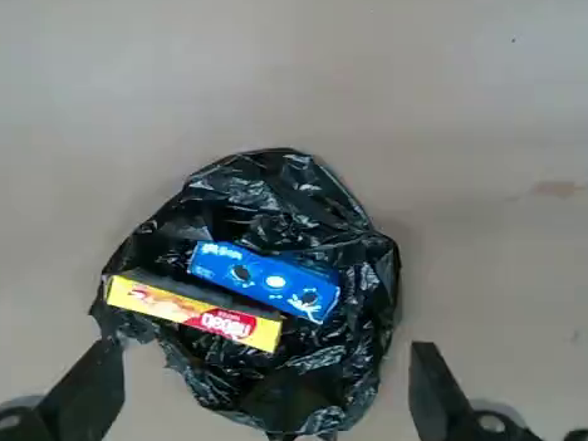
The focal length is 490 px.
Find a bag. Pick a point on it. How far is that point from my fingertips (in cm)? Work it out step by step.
Where the fingertips would meet: at (269, 349), depth ≈ 15.6 cm
Bag: at (274, 202), depth ≈ 53.0 cm
Forward = object depth - fingertip depth = 53.0 - 15.6 = 37.4 cm
Right of the fingertips ≈ -1.4 cm
Down from the fingertips ≈ -3.8 cm
Straight-line distance = sqrt(forward^2 + right^2 + down^2) = sqrt(37.4^2 + (-1.4)^2 + (-3.8)^2) = 37.6 cm
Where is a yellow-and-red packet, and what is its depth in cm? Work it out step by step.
Position in the image: (251, 329)
Opposite edges: (108, 284), (279, 335)
Apparent size = sqrt((279 - 108)^2 + (335 - 284)^2) = 178 px
Real size ≈ 20.4 cm
Distance from the camera = focal length * real size / apparent size = 490 * 20.4 / 178 = 56.2 cm
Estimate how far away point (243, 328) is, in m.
0.554
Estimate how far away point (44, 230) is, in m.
0.634
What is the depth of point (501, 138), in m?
0.601
